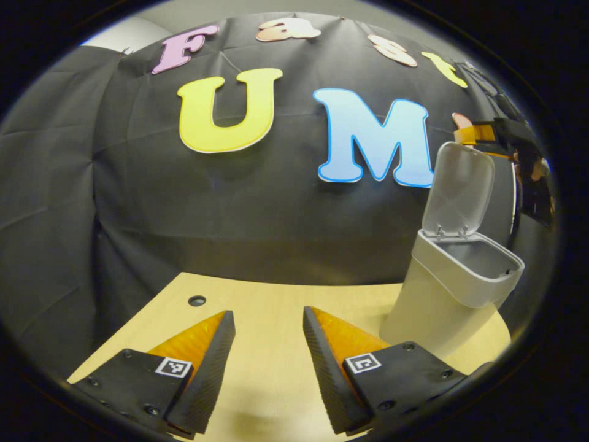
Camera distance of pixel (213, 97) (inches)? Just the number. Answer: 18.3
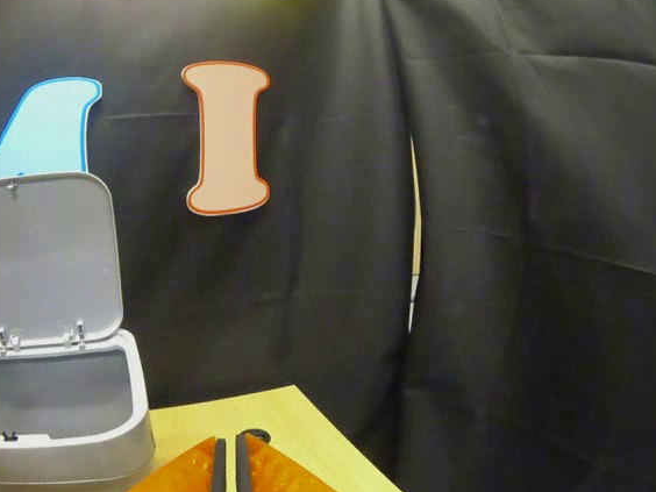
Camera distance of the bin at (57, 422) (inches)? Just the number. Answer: 12.4
